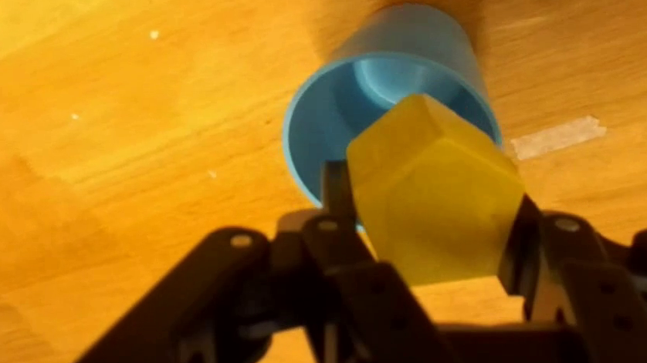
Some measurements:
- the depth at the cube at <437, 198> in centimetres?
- 13.3 centimeters or so.
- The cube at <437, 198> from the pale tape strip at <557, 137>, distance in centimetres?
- Roughly 15.4 centimeters.
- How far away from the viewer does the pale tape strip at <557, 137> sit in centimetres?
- Estimated at 26.1 centimeters.
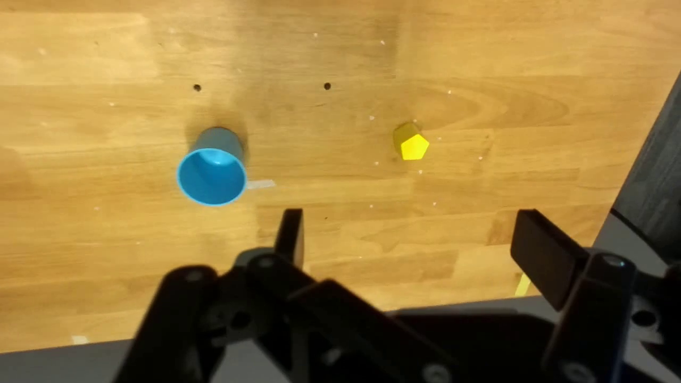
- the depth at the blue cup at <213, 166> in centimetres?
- 52.9 centimeters or so.
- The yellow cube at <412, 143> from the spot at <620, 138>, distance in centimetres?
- Roughly 36.8 centimeters.
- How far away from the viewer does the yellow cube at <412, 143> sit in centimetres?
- Estimated at 53.9 centimeters.
